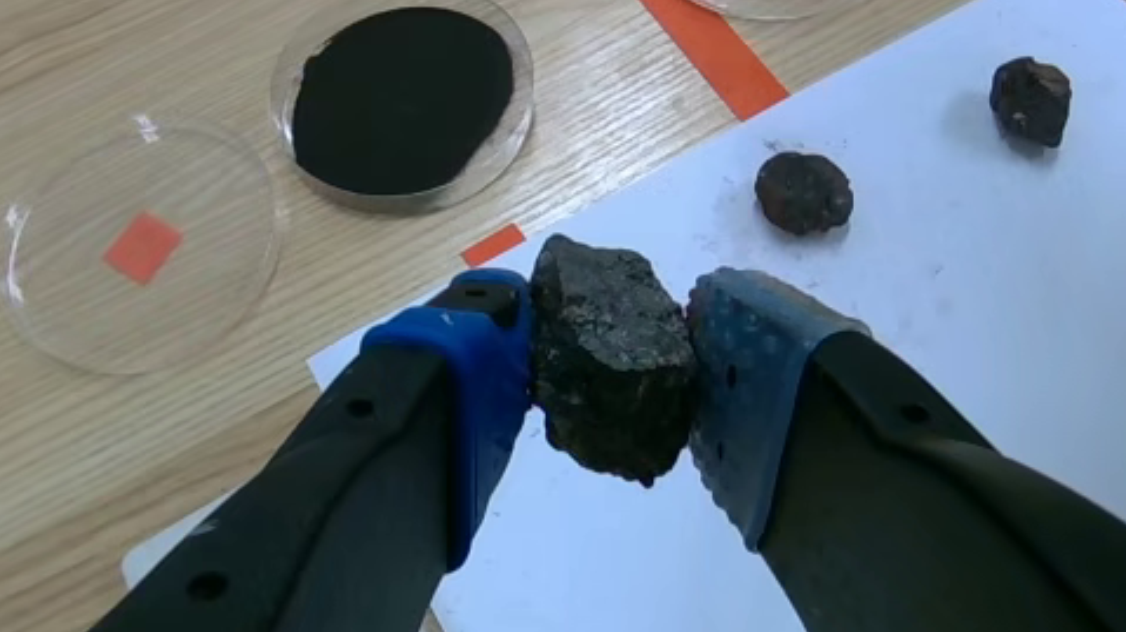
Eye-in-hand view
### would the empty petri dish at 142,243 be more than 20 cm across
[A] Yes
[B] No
[B]

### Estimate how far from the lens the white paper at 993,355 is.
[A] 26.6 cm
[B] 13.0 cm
[A]

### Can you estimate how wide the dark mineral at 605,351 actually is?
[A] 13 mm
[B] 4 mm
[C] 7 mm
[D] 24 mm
[D]

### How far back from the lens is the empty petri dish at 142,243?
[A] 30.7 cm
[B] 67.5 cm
[A]

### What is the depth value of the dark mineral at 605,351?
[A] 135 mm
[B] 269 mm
[A]

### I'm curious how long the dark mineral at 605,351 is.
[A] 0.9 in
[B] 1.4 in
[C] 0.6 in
[B]

